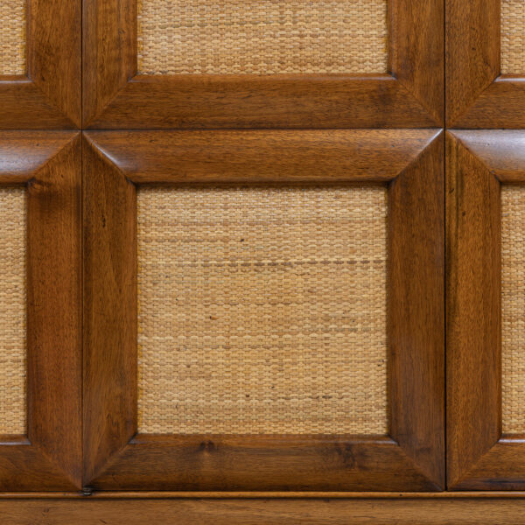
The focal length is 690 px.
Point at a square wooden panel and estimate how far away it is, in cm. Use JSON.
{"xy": [301, 305], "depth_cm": 55.5}
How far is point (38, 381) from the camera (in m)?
0.549
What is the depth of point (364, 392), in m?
0.554
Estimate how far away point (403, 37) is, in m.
0.549
